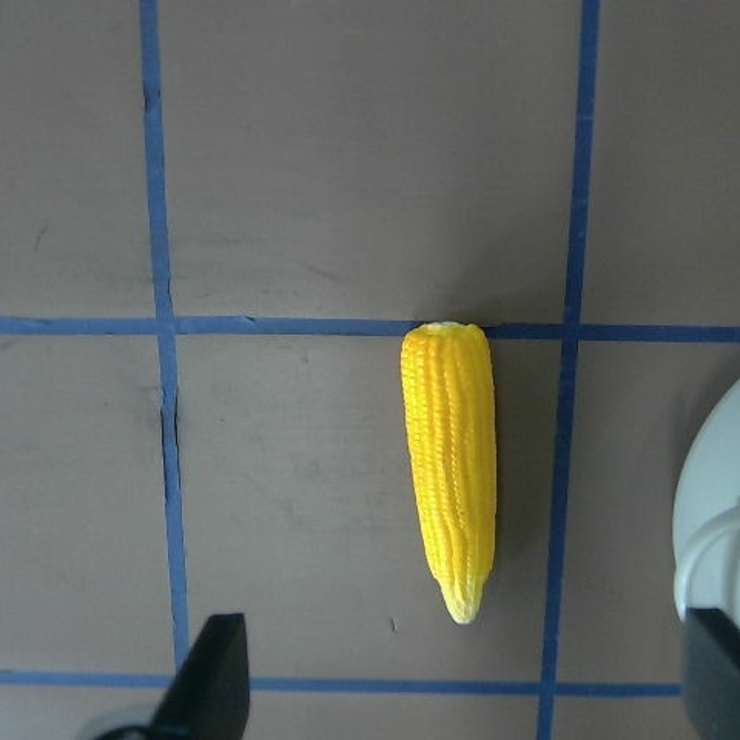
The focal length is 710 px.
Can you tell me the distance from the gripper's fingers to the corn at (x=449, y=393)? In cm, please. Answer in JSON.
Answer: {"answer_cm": 22.9}
